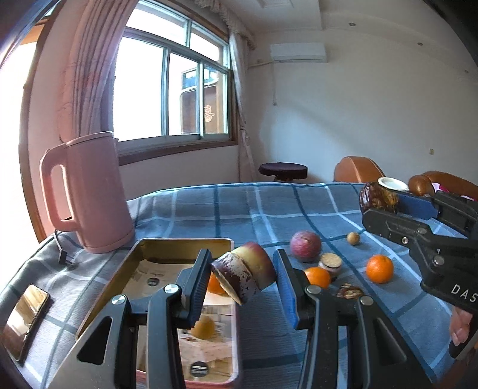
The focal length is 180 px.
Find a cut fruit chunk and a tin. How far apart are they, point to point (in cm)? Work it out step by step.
Cut fruit chunk: pixel (243, 277), depth ≈ 9.5 cm
Tin: pixel (125, 269), depth ≈ 20.3 cm
Difference in the image plane ≈ 16.4 cm
Depth difference = 20.3 − 9.5 = 10.8 cm
Distance = √(difference in the image plane² + depth difference²) = √(16.4² + 10.8²) = 19.6 cm
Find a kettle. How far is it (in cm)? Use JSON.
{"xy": [90, 191], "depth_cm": 25.4}
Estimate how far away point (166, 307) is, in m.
0.064
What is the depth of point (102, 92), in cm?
62.3
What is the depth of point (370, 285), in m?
0.199
